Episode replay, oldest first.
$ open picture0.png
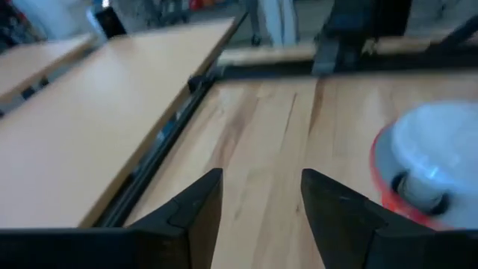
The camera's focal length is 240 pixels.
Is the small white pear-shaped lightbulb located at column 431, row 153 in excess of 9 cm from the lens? Yes
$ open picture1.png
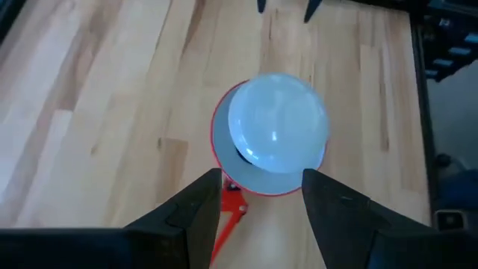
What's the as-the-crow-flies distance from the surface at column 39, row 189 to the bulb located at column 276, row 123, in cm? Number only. 34.6
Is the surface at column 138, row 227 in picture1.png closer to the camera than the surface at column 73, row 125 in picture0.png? Yes
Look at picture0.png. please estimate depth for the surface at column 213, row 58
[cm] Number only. 87.0
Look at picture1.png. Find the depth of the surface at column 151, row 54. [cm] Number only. 41.6
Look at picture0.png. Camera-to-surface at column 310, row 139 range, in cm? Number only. 46.5
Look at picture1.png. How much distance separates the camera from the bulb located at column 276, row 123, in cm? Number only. 21.3
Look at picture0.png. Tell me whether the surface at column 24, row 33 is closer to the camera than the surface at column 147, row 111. No
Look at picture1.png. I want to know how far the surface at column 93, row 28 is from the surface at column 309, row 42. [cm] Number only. 39.1
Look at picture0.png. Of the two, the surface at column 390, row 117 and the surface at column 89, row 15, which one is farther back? surface at column 89, row 15
